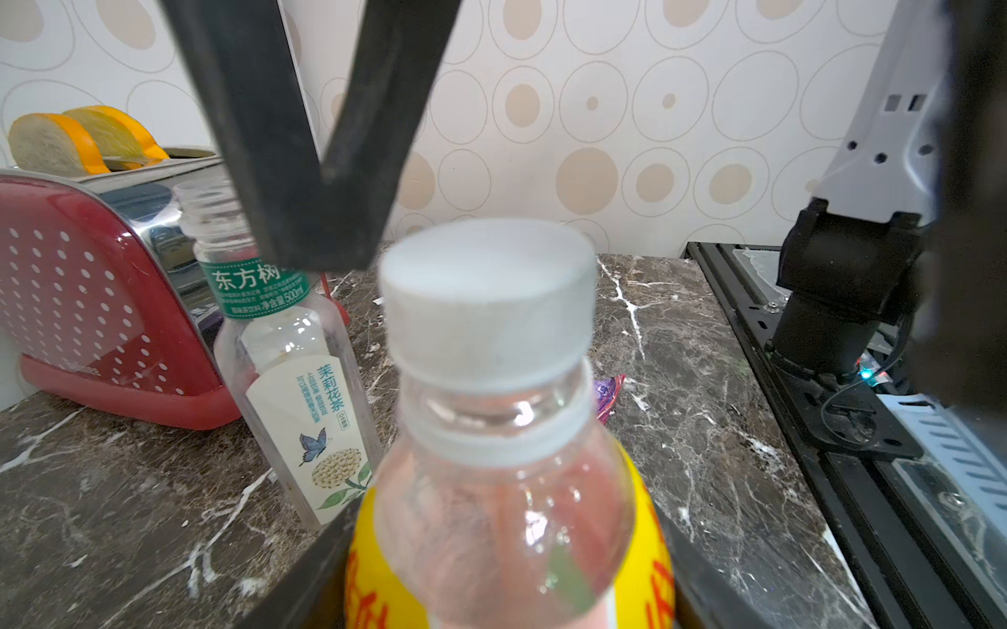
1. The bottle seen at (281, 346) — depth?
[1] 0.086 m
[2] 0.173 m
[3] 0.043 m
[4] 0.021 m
2
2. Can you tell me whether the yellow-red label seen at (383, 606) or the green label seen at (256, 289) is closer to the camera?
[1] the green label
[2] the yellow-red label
2
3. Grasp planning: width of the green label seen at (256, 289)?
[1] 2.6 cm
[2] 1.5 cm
1
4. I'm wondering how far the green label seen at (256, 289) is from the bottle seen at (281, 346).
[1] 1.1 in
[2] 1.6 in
1
